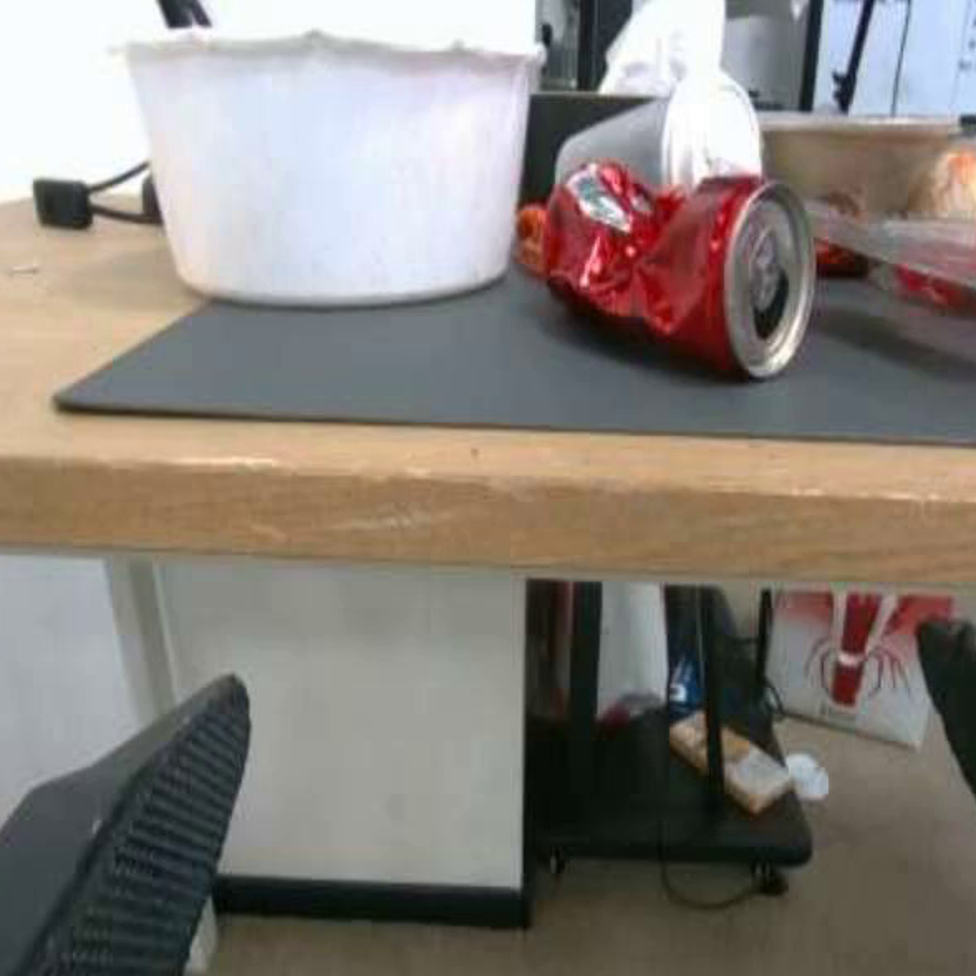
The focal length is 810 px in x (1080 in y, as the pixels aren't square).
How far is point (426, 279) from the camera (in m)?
0.40
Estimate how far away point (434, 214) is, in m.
0.38
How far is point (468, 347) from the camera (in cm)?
33.7
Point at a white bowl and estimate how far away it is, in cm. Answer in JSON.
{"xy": [330, 164], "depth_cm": 35.7}
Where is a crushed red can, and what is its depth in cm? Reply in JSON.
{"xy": [685, 265], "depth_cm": 29.8}
